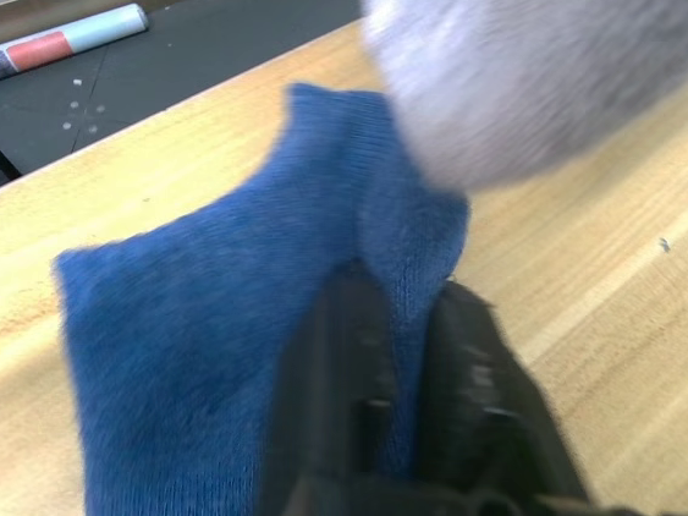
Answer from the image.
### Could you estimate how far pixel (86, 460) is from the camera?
84 millimetres.

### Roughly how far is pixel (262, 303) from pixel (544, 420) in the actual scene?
55 millimetres.

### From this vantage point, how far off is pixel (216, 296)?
95 millimetres.

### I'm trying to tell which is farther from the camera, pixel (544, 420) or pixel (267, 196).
Pixel (267, 196).

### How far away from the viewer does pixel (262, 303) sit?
95 millimetres.

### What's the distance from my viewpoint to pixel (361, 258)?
92 millimetres.

